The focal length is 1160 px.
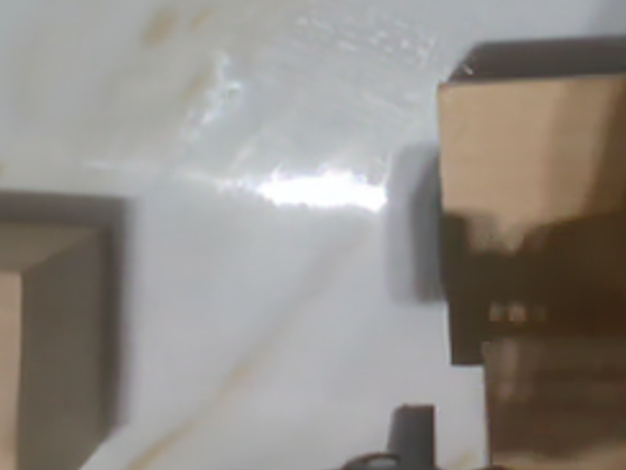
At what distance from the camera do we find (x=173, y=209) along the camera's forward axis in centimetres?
30.3

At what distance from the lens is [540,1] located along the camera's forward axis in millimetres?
281

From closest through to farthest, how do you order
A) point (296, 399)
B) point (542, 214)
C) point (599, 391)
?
point (599, 391)
point (542, 214)
point (296, 399)

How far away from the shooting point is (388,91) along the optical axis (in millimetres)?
290

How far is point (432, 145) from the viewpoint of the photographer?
0.953 ft

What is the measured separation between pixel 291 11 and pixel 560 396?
0.126 m

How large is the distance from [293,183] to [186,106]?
0.110ft

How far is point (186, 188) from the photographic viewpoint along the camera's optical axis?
30.1 cm

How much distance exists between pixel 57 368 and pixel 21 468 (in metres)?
0.026

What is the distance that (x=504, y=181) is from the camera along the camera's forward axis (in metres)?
0.232

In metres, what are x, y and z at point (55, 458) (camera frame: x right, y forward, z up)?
(-0.059, 0.281, -0.051)

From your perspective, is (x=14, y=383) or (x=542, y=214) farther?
(x=14, y=383)

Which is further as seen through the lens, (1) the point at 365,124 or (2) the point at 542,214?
(1) the point at 365,124

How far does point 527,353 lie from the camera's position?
0.758 feet

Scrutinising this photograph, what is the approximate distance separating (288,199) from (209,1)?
5.4 cm

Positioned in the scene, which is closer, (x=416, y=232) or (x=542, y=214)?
(x=542, y=214)

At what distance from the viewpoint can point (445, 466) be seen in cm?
30.3

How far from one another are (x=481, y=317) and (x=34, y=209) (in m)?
0.129

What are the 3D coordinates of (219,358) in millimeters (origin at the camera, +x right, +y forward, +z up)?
(-24, 308, -32)

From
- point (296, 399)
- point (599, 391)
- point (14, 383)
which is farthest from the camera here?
point (296, 399)

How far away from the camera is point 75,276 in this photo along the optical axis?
28.5 centimetres

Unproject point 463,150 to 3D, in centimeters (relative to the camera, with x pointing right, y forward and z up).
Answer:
(3.0, 23.2, 1.7)

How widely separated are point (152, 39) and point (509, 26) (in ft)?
0.296
